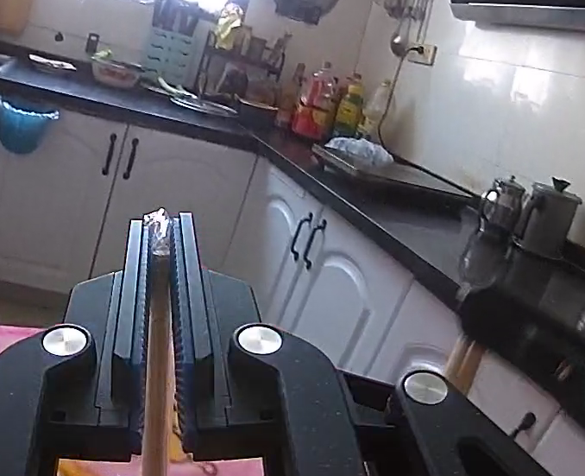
The camera sees the surface at (423, 146) at a depth of 1.79 m.
The estimated depth of the surface at (75, 264) from the camera is 1.55 m.
From the viewpoint of this photo, the surface at (456, 176) is 1.63 m away.
